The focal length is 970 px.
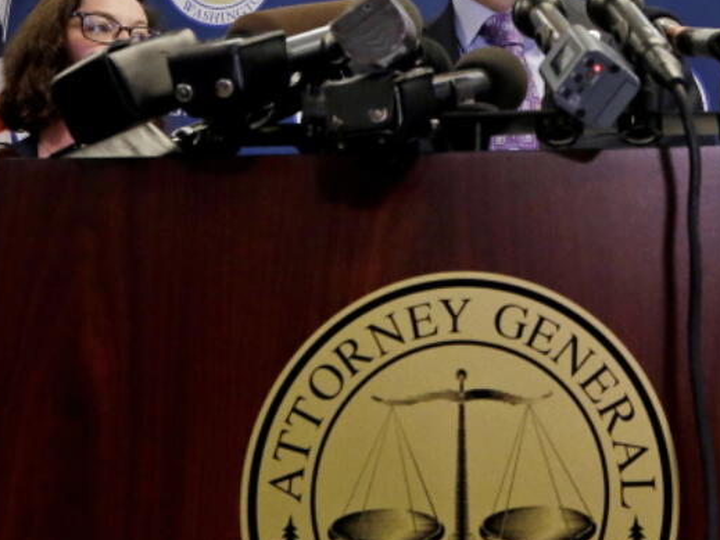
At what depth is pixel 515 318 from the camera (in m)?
0.71

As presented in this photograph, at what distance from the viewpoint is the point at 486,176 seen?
0.74 meters

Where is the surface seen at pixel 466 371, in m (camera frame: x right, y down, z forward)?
(0.08, 0.07, 0.71)

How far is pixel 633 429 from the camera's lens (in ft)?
2.24

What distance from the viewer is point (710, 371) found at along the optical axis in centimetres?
69

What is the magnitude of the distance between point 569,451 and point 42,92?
141 centimetres

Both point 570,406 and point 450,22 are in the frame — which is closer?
point 570,406

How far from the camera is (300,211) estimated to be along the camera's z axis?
754 millimetres

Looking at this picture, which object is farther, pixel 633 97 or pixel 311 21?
pixel 311 21

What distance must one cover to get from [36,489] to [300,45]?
39cm

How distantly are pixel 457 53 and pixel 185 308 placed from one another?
1.07m

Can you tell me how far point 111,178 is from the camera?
0.79 m

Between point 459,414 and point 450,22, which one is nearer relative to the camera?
point 459,414

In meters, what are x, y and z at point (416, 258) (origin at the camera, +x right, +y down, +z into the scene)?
(0.04, -0.01, 0.73)

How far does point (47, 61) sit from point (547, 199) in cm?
140

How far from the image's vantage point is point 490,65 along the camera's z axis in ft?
2.63

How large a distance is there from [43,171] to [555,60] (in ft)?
1.37

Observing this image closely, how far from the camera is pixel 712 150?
0.72 m

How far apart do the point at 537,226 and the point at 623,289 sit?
80 mm

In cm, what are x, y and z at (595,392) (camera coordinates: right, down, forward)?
(17, 9, 69)

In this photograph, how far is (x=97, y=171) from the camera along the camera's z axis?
2.60 ft
